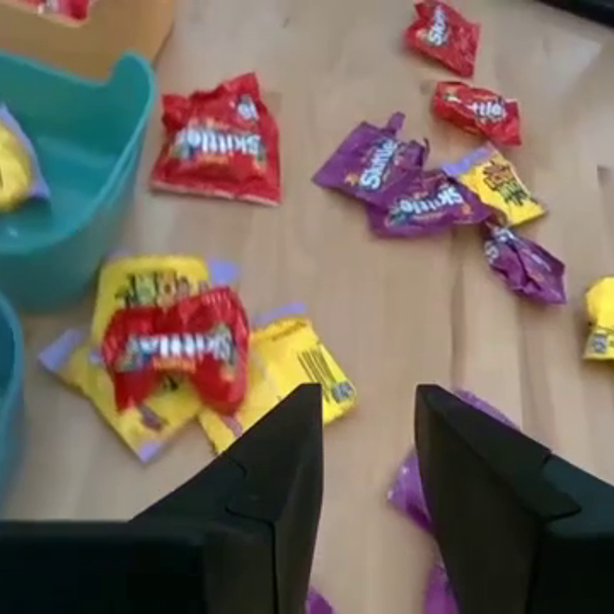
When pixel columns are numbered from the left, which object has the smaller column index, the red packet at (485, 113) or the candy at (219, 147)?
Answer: the candy
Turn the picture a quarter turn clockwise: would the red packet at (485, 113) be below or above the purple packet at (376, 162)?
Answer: below
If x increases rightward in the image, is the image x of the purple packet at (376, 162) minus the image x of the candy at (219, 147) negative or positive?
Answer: positive
